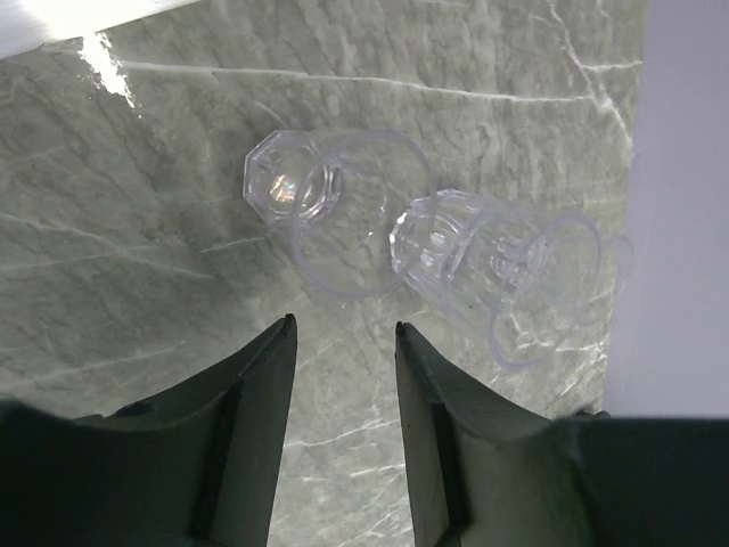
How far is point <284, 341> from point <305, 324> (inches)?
5.1 inches
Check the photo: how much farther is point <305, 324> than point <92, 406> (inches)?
2.0 inches
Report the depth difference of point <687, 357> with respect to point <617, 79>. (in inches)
4.5 inches
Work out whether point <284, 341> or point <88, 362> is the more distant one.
point <88, 362>
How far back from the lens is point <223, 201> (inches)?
8.0 inches
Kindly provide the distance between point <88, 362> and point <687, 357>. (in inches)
20.4 inches
